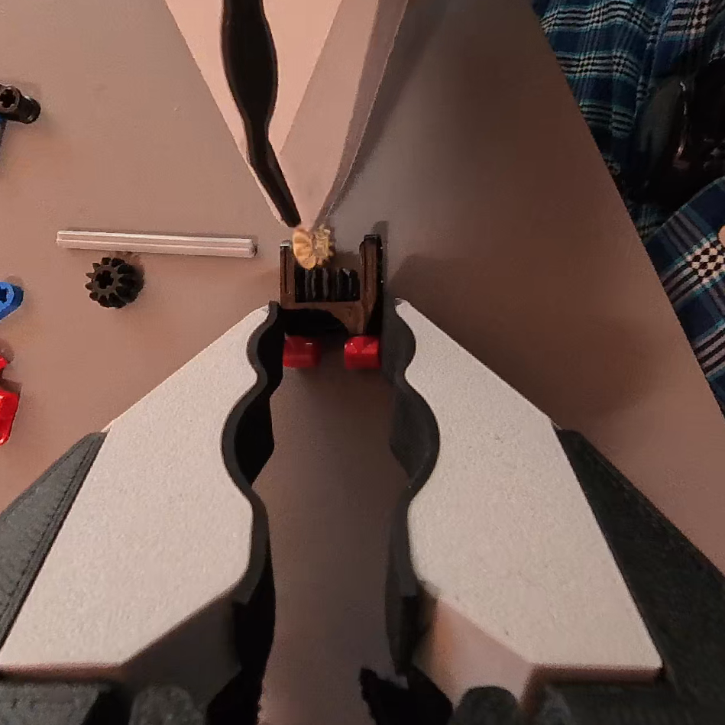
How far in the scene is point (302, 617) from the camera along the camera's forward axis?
0.153m

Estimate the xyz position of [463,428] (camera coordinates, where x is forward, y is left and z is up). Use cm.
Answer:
(9.5, -1.5, -1.0)

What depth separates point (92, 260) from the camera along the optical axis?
16.8 centimetres

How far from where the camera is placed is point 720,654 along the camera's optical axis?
65 mm

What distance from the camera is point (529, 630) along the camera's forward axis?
6.6 cm

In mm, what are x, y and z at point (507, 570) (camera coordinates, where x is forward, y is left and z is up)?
(73, -17, -25)

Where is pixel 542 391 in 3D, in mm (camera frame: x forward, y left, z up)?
(151, -43, -7)

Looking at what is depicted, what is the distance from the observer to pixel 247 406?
3.89 inches

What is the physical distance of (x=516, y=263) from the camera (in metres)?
0.155

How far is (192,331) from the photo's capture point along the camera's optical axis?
0.163m

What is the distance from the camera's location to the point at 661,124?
0.162 meters

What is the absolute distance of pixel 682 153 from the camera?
0.159 metres
